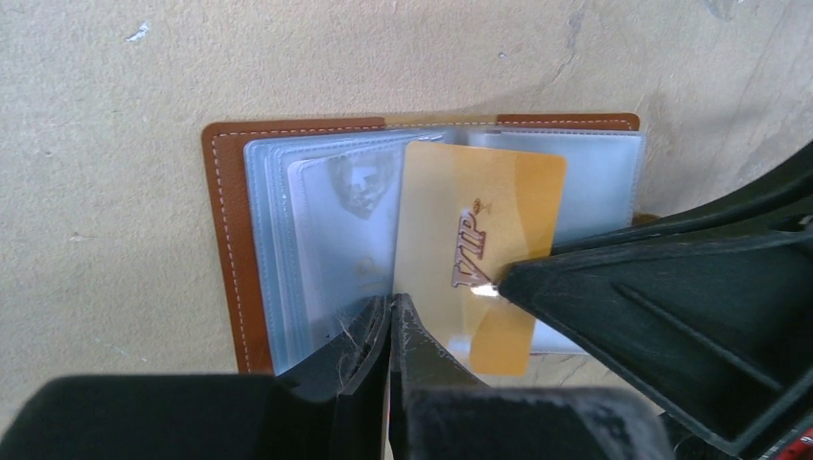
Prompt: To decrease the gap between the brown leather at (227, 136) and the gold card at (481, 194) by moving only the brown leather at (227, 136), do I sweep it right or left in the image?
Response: Right.

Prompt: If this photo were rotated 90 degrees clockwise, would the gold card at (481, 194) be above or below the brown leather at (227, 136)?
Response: Below.

